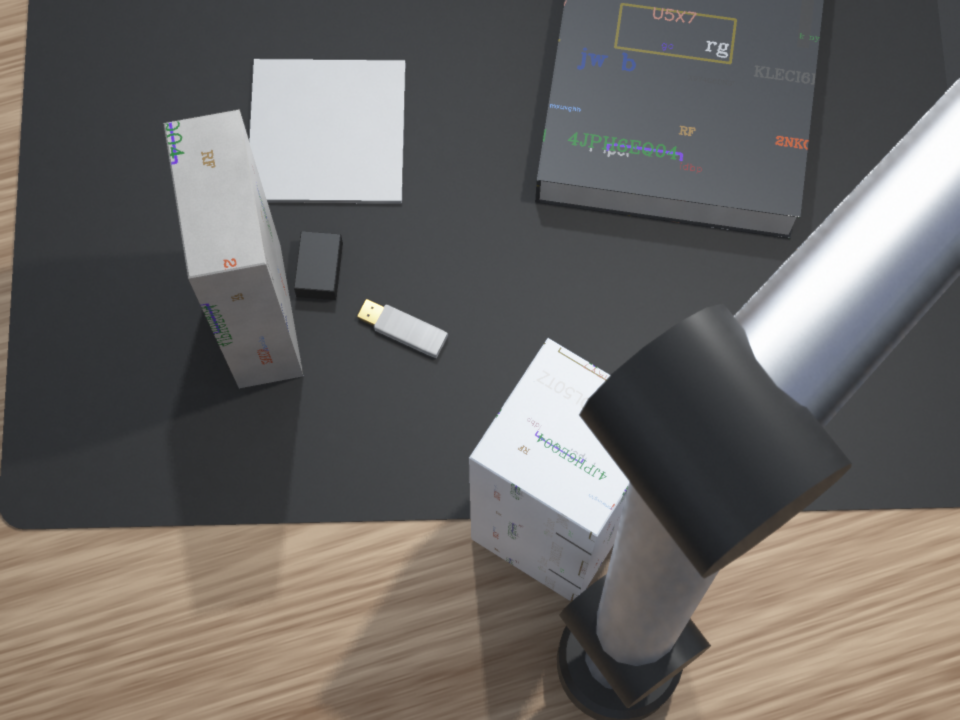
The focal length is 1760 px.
I want to know how far the box at 233,247 is from the camera. Give it in cm. Digits only. 85.8
How much distance separates the camera from the tile at 328,130? Give it in cm. Digits only. 107.8
Please determine how far apart the plug at 404,328 and pixel 679,153 are. Give it in cm. Digits only. 19.3
What is the distance between the box at 233,247 and the tile at 328,130, measured point to point? Give it in cm. Digits only. 23.8
Distance of the block at 318,265 relative to pixel 589,276? Give it in cm. Digits only. 16.2
Measure how far pixel 765,252 and pixel 251,544 are from each other. Give it in cm. Digits only. 35.2
